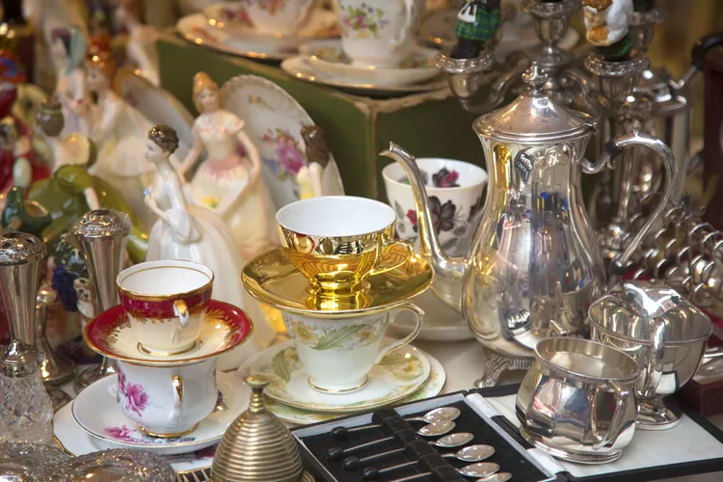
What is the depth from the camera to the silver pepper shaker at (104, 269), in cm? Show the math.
Edge pixels: (100, 208), (100, 378)
Real size parallel to the image plane ≈ 12.2 cm
Apparent size = 378 − 208 = 170 px
Focal length ≈ 1870 px
Depth = focal length × real size / apparent size = 1870 × 12.2 / 170 = 134.2 cm
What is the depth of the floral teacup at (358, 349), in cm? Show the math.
Edge pixels: (285, 326), (423, 316)
Real size parallel to the image plane ≈ 10.0 cm
Apparent size = √((423 − 285)² + (326 − 316)²) = 138 px
Depth = focal length × real size / apparent size = 1870 × 10.0 / 138 = 135.5 cm
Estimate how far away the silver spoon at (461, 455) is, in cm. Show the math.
Edge pixels: (360, 460), (488, 457)
Real size parallel to the image plane ≈ 8.6 cm
Apparent size = √((488 − 360)² + (460 − 457)²) = 128 px
Depth = focal length × real size / apparent size = 1870 × 8.6 / 128 = 125.6 cm
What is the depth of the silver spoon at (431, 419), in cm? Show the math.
Edge pixels: (332, 434), (460, 413)
Real size parallel to the image plane ≈ 9.0 cm
Apparent size = √((460 − 332)² + (434 − 413)²) = 130 px
Depth = focal length × real size / apparent size = 1870 × 9.0 / 130 = 129.5 cm
